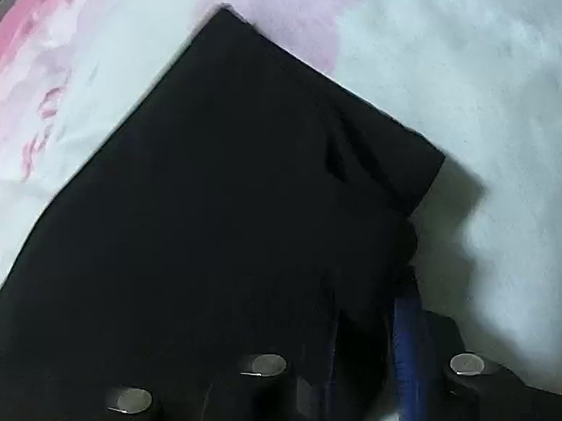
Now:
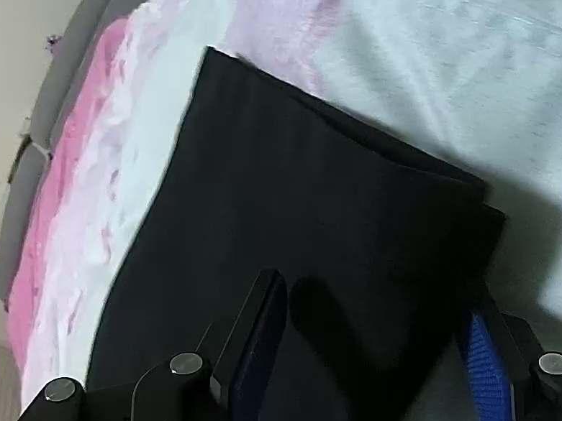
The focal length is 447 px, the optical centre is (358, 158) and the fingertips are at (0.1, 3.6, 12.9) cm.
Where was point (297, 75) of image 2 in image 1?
[316, 34]
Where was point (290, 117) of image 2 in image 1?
[293, 76]
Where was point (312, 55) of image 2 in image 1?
[336, 18]
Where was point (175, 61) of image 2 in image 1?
out of view
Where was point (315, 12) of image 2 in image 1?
out of view
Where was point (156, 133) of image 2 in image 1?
[127, 59]
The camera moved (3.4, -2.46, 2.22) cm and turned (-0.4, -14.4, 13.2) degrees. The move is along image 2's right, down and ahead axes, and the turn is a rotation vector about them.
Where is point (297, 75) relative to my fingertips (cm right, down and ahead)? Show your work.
Match in image 1: (316, 34)
Lens distortion: small
With the camera's turn undone = (316, 34) rotated by (0.4, 14.4, -13.2) degrees = (400, 31)
Parallax in x = 400 - 297 = 103 px
Pixels from centre = 400 - 358 = 42 px
Depth = (focal length * move right - pixels from centre * move ahead) / parallax = (447 * 3.4 - 42 * 2.22) / 103 = (1519.8 - 93.24) / 103 = 1426.56 / 103 = 13.9 cm
Right of the camera = (x - centre x) * depth / focal length = (297 - 358) * 13.9 / 447 = -1.9 cm
Down from the camera = (y - centre y) * depth / focal length = (75 - 158) * 13.9 / 447 = -2.6 cm
From the fingertips = (right, down, depth) - fingertips = (-1.9, -2.6, 13.9) - (0.1, 3.6, 12.9) = (-2.0, -6.2, 1.0) cm
Would the fingertips close on that exact spot? no
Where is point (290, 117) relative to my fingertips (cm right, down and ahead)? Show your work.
Match in image 1: (293, 76)
Lens distortion: small
With the camera's turn undone = (293, 76) rotated by (0.4, 14.4, -13.2) degrees = (388, 78)
Parallax in x = 388 - 290 = 98 px
Pixels from centre = 388 - 358 = 30 px
Depth = (focal length * move right - pixels from centre * move ahead) / parallax = (447 * 3.4 - 30 * 2.22) / 98 = (1519.8 - 66.6) / 98 = 1453.2 / 98 = 14.8 cm
Right of the camera = (x - centre x) * depth / focal length = (290 - 358) * 14.8 / 447 = -2.3 cm
Down from the camera = (y - centre y) * depth / focal length = (117 - 158) * 14.8 / 447 = -1.4 cm
From the fingertips = (right, down, depth) - fingertips = (-2.3, -1.4, 14.8) - (0.1, 3.6, 12.9) = (-2.4, -5.0, 1.9) cm
Would the fingertips close on that exact spot? no
